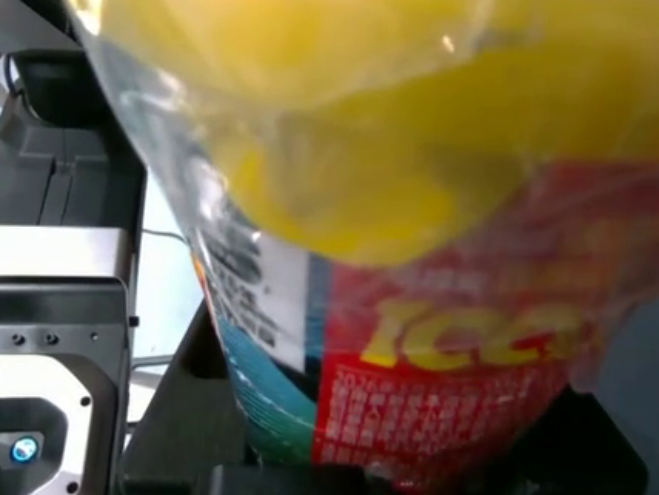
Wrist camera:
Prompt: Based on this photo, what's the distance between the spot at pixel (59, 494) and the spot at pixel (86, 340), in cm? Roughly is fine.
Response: 11

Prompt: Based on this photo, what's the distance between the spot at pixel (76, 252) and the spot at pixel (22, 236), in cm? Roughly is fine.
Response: 5

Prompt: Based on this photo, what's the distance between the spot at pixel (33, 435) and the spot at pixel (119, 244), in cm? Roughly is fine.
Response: 15

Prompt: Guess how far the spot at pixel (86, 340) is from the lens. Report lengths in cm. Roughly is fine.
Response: 38

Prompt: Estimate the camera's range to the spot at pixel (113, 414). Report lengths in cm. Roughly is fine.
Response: 36

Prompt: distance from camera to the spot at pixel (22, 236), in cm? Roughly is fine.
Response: 39

